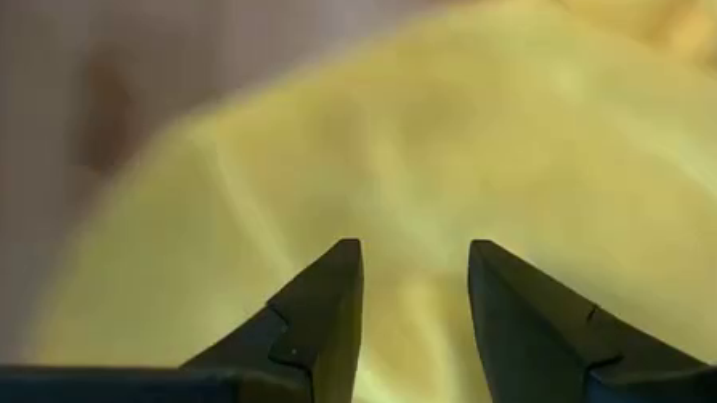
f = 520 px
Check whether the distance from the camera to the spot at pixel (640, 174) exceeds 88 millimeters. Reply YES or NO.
YES
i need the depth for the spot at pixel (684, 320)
113 millimeters
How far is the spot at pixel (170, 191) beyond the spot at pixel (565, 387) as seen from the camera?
73 millimeters
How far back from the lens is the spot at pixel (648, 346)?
63 millimeters
